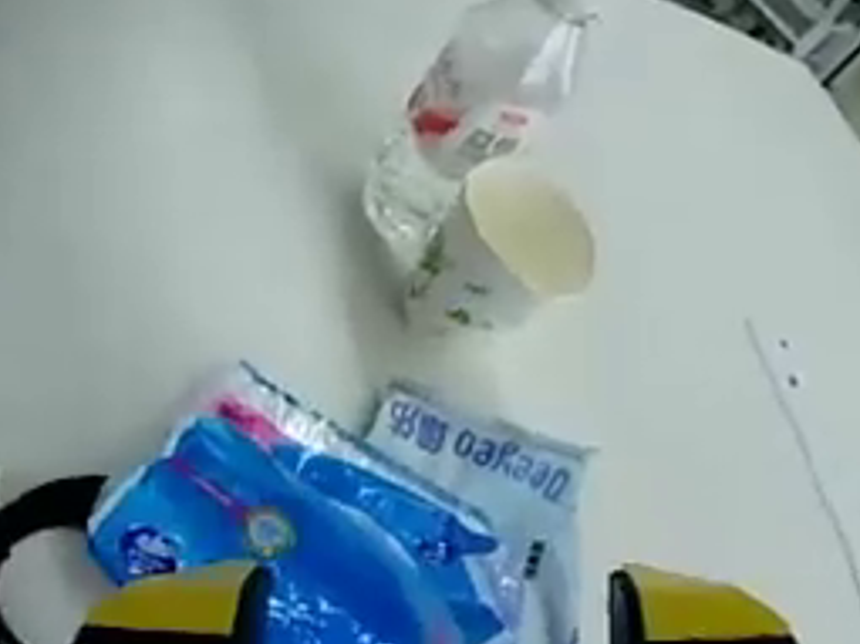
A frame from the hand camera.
- Ignore everything else; how wide is the paper cup near [514, 241]?
- 0.060 m.
- how far away is the bottle near [490, 89] from the camera in this shot
- 0.299 m.
- how far is the bottle near [490, 89] from the paper cup near [514, 241] in real life
- 0.066 m.
